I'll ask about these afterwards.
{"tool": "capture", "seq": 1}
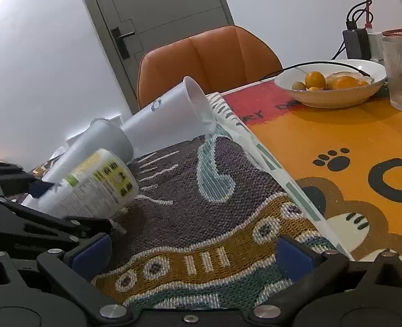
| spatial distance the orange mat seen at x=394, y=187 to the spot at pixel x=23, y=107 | 201 centimeters |
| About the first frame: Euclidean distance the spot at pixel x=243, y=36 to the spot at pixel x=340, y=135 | 62 centimeters |
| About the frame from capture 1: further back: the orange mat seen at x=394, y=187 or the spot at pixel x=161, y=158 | The spot at pixel x=161, y=158 |
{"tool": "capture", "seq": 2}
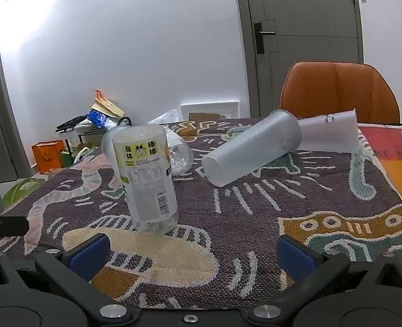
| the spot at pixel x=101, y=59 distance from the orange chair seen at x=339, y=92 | 182 centimeters |
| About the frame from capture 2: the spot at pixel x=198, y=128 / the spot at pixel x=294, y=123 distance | 29 centimeters |
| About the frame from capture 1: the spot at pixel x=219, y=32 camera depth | 81 centimeters |
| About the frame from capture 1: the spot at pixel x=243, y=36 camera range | 77 centimeters |
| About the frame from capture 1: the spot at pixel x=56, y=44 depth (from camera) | 142 centimeters |
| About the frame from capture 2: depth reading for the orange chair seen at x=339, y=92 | 85 centimeters |
